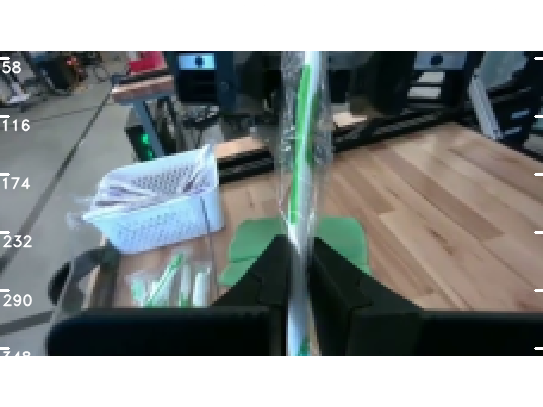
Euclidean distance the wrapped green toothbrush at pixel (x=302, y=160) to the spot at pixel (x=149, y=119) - 152.4 cm.
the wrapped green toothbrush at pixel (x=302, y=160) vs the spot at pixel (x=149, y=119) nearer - The wrapped green toothbrush at pixel (x=302, y=160).
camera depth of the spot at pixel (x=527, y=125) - 68.1 cm.
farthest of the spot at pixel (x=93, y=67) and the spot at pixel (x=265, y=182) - The spot at pixel (x=93, y=67).
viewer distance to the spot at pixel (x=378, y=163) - 55.1 cm.
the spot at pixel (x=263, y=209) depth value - 49.5 cm.
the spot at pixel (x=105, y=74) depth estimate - 507.6 cm.
